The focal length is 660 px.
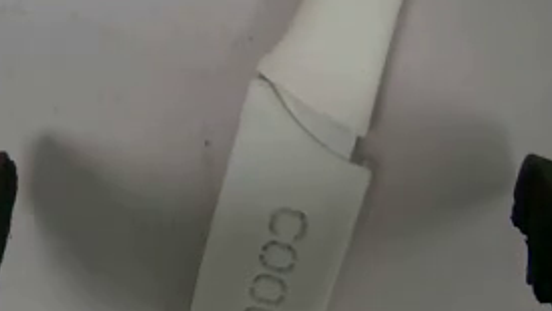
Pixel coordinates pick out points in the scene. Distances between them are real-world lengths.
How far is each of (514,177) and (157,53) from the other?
7.5 centimetres

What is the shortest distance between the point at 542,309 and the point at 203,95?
0.272 ft

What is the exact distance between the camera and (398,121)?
13.4 centimetres

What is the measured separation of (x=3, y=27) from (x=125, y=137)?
0.032 meters

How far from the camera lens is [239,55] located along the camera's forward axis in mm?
129

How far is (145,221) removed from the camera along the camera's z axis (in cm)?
13.1

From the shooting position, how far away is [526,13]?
0.133 m

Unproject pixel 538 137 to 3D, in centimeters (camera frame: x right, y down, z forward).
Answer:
(5.2, -0.3, 13.6)

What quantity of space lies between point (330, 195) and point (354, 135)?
12mm

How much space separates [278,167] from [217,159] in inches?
0.50

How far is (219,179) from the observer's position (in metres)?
0.131

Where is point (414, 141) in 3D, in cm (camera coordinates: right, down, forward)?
(2.7, -0.3, 13.4)

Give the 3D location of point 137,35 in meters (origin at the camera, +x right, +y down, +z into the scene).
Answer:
(-0.027, -0.023, 0.127)

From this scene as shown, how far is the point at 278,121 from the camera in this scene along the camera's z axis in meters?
0.125

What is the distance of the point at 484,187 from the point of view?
13.7cm

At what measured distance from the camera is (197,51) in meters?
0.128

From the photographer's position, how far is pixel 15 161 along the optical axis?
12.8 centimetres

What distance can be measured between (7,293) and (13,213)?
0.056 feet
